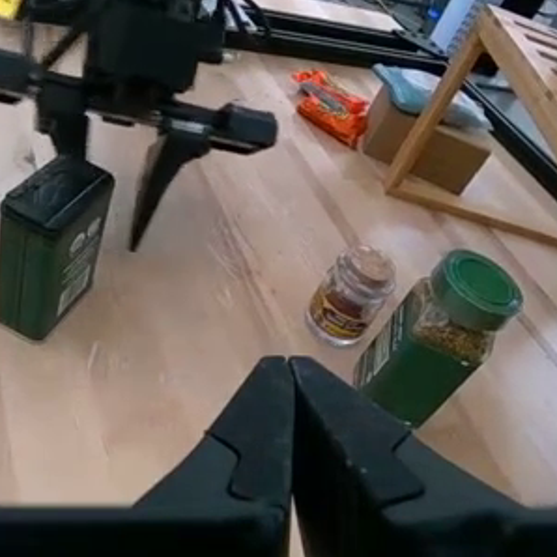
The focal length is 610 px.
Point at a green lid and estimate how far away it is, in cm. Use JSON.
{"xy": [475, 290], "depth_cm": 29.3}
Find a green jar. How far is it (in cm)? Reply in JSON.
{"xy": [430, 346], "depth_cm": 30.8}
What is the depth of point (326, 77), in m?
0.641
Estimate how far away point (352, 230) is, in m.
0.488
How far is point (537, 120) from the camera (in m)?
0.349
